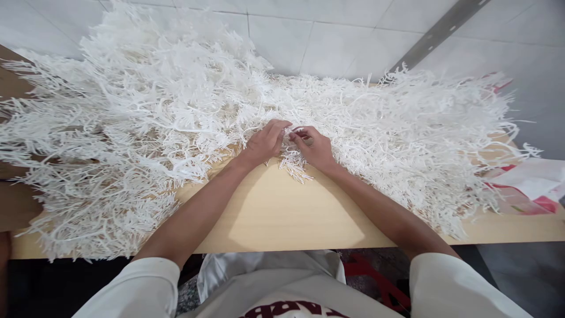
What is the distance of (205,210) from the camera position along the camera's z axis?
0.802ft

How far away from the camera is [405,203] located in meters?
0.32

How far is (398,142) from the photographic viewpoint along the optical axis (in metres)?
0.35

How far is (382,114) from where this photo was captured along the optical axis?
307mm

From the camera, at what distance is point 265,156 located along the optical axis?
277mm

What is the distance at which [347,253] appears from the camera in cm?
96.7

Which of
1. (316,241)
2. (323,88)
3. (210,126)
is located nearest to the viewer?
(210,126)

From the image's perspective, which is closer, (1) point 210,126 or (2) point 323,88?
(1) point 210,126

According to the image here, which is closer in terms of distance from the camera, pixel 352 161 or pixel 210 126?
pixel 210 126

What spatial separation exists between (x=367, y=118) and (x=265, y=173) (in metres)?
0.29

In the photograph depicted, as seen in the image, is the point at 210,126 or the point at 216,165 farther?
the point at 216,165

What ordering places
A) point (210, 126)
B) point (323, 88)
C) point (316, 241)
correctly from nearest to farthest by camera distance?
point (210, 126)
point (316, 241)
point (323, 88)

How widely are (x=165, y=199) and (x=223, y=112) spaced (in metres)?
0.27

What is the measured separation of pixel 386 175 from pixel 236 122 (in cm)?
36.6

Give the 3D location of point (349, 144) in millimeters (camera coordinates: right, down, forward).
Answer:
(173, -46, 331)

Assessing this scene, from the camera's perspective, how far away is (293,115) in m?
0.32

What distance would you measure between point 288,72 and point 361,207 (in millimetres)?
535

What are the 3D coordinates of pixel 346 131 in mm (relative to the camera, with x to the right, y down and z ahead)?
(183, -95, 365)

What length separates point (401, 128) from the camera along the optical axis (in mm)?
293

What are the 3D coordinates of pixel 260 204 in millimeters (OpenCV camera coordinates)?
(-33, 127, 298)

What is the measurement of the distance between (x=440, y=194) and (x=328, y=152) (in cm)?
31.7

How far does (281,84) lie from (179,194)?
467 mm

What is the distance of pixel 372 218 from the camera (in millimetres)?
275
